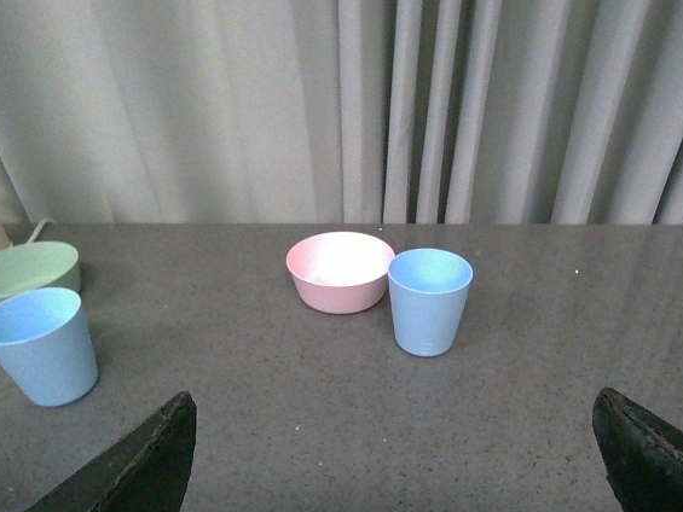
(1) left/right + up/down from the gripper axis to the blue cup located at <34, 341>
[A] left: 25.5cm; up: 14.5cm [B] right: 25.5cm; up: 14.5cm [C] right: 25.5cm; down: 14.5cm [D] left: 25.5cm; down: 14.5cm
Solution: D
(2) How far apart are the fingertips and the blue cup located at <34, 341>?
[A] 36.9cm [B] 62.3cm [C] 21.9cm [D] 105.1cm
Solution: A
